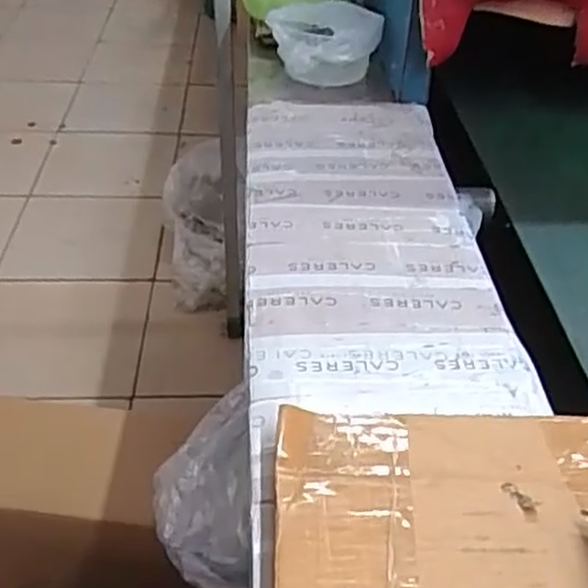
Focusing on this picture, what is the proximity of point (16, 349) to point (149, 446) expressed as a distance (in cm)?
93.1

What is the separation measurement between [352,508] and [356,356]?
0.434 ft

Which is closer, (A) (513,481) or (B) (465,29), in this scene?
(A) (513,481)

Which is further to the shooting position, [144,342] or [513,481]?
[144,342]

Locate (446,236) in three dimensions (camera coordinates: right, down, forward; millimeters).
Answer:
(132, -50, 630)

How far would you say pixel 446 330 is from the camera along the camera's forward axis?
0.533m

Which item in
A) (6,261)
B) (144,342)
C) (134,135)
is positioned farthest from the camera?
(134,135)

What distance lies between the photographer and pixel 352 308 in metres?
0.547

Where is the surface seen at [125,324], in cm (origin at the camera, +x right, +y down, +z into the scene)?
(-43.4, 7.8, 190.6)

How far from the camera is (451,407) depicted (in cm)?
46.6

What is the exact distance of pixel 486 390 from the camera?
18.99 inches

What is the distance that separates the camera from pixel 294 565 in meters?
0.359

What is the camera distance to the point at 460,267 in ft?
1.958

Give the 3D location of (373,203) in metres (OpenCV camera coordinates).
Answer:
(0.073, -0.083, 0.668)

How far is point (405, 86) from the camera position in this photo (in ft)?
2.753

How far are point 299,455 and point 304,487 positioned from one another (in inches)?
0.82

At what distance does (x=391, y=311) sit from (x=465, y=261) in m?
0.098

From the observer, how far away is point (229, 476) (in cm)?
65.2

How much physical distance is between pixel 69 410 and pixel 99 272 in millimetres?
979

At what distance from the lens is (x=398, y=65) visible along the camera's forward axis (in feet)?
2.751

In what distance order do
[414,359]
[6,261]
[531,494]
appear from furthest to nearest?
1. [6,261]
2. [414,359]
3. [531,494]

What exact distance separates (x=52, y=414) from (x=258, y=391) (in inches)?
27.64

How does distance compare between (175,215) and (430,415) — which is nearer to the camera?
(430,415)
